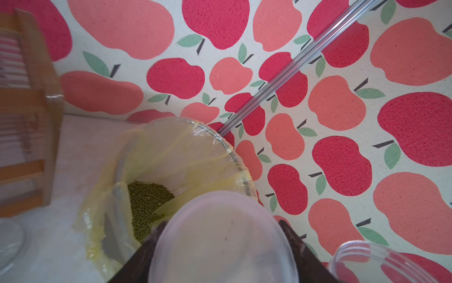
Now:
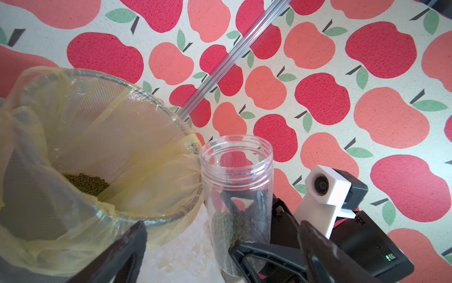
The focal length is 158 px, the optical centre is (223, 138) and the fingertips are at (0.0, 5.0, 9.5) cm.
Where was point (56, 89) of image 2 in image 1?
[139, 144]
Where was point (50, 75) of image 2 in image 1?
[136, 135]
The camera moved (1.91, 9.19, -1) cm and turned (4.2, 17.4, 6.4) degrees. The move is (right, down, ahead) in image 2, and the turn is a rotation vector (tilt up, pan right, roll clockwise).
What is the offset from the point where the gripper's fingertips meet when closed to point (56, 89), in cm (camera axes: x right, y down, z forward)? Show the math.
Same point in image 1: (139, 144)
Lens distortion: small
Corrected for the turn = (139, 144) rotated by (-4.2, -17.4, -6.4) degrees = (64, 174)
Disparity in y = 174 − 89 = 85 px
Pixels from centre = 174 − 138 = 36 px
Depth = (focal length × move down − pixels from centre × move ahead) ÷ disparity = (158 × 9.19 − 36 × (-1)) ÷ 85 = (1452.02 − (-36)) ÷ 85 = 1488.02 ÷ 85 = 17.5 cm
Right of the camera ≈ -18.5 cm
Down from the camera ≈ -5.1 cm
Offset = (right, down, depth) − fingertips = (-18.5, -5.1, 17.5) − (0.0, 5.0, 9.5) = (-18.5, -10.1, 8.0) cm
Between the fingers? no
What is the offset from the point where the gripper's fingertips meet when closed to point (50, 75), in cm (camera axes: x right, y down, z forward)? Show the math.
Same point in image 1: (136, 135)
Lens distortion: small
Corrected for the turn = (136, 135) rotated by (-4.2, -17.4, -6.4) degrees = (59, 163)
Disparity in y = 163 − 75 = 88 px
Pixels from centre = 163 − 138 = 25 px
Depth = (focal length × move down − pixels from centre × move ahead) ÷ disparity = (158 × 9.19 − 25 × (-1)) ÷ 88 = (1452.02 − (-25)) ÷ 88 = 1477.02 ÷ 88 = 16.8 cm
Right of the camera ≈ -18.4 cm
Down from the camera ≈ -6.3 cm
Offset = (right, down, depth) − fingertips = (-18.4, -6.3, 16.8) − (0.0, 5.0, 9.5) = (-18.4, -11.3, 7.3) cm
Between the fingers? no
